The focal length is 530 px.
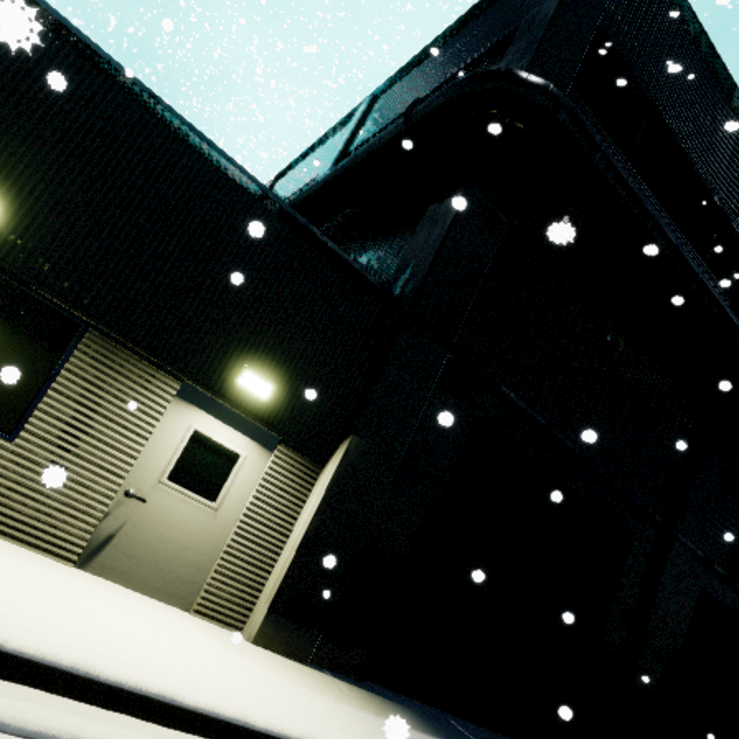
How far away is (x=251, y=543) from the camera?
256 inches

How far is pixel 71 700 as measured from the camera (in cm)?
315

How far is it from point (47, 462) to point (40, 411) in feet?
1.80

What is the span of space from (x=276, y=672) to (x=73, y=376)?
3903mm

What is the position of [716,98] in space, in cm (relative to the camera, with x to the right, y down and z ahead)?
(797, -630, 1355)

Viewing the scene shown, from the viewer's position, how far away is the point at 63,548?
17.3 ft

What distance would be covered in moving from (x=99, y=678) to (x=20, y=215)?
14.9 feet

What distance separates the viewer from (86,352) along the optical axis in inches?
216

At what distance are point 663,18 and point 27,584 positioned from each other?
15.4m

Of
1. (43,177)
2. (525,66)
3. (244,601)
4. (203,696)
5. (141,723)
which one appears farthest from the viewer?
(525,66)

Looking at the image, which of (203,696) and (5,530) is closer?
(203,696)

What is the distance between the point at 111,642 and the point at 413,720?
459 centimetres

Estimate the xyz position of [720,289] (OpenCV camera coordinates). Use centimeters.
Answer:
(804, -182, 1340)

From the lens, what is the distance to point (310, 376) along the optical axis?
7.08 meters

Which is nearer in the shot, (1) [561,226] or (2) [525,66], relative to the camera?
(1) [561,226]

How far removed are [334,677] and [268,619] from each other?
1.33 meters

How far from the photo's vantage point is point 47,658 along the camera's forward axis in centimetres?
308

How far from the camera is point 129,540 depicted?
571 centimetres

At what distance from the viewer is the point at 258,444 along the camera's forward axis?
262 inches

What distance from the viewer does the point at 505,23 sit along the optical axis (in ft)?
40.2

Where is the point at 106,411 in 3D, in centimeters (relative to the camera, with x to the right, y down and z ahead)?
(-296, 48, 558)

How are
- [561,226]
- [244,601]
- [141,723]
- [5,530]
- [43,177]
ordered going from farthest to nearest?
[244,601] → [43,177] → [5,530] → [141,723] → [561,226]

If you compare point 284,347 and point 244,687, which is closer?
point 244,687
